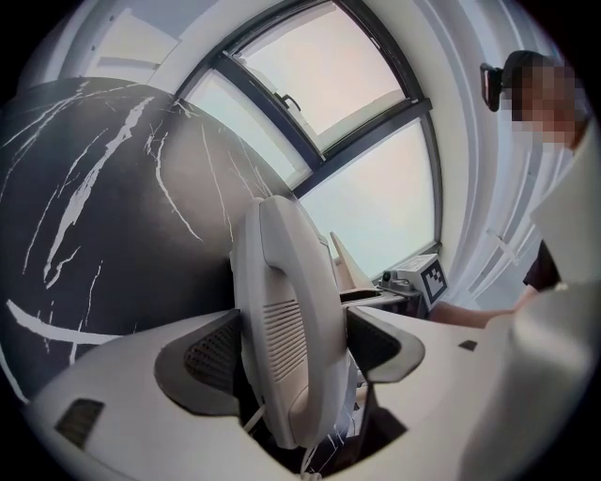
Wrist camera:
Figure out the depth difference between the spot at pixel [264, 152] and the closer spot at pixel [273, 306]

The spot at pixel [264, 152] sits 65.0 cm further back.

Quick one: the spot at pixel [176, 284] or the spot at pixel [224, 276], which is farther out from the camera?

The spot at pixel [224, 276], I'd say.

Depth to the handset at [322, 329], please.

Estimated at 8.2 cm.

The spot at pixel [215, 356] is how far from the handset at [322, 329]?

Approximately 7.1 cm.

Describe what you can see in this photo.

A fisheye view shows a white gripper with dark pads at a pale telephone handset, beside a large black surface with white marble-like veins. Behind it is a dark-framed window with bright panes. On the right is a person with a pixelated face and something dark worn on their head.

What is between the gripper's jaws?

A pale telephone handset is between the jaws.

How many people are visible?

One

